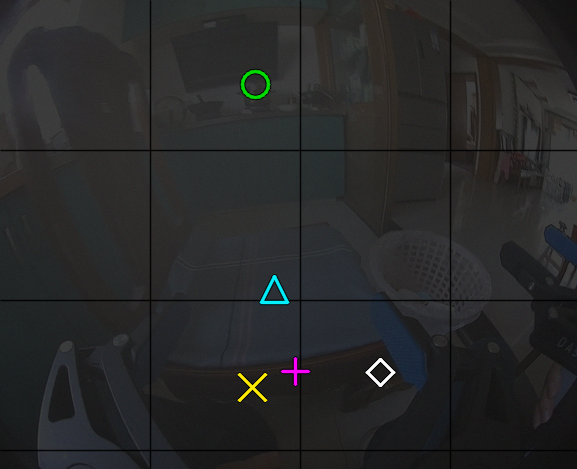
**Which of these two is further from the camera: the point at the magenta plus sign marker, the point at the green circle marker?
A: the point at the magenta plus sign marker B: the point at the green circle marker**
B

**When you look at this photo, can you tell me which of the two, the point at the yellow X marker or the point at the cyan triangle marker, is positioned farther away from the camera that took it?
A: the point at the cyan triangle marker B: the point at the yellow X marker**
A

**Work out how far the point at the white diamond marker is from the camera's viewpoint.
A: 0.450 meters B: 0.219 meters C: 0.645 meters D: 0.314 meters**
D

